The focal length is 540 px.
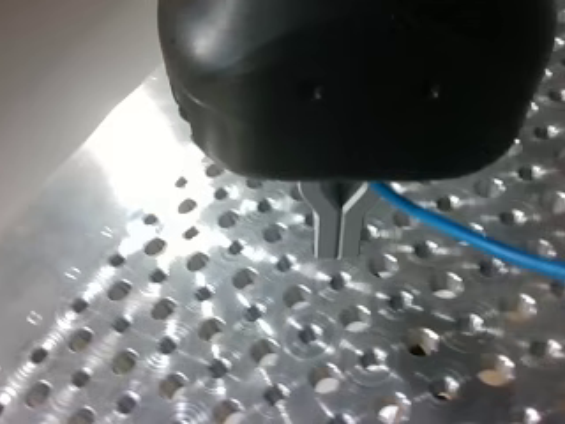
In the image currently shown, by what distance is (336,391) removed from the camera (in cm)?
14.6

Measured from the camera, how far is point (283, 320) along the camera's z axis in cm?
16.4

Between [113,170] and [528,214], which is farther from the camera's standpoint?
[113,170]

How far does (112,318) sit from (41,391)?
0.030 m

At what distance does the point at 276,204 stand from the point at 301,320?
0.163ft

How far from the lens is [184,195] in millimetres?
210

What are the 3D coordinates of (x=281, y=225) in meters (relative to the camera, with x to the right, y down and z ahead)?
(0.000, 0.005, 0.189)

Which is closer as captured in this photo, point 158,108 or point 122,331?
point 122,331

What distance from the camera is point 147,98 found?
25.9 centimetres

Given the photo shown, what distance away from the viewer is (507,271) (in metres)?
0.156

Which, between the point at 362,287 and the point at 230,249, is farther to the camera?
the point at 230,249

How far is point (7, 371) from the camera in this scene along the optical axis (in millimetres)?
177

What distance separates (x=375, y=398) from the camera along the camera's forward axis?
0.142 metres

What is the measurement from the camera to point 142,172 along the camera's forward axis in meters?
0.225

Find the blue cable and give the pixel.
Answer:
[525,258]

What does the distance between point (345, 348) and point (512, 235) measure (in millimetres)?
62

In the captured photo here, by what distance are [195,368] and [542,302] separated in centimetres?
10.2

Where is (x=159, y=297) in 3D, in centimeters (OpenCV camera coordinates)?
(-4.1, 2.9, 18.1)
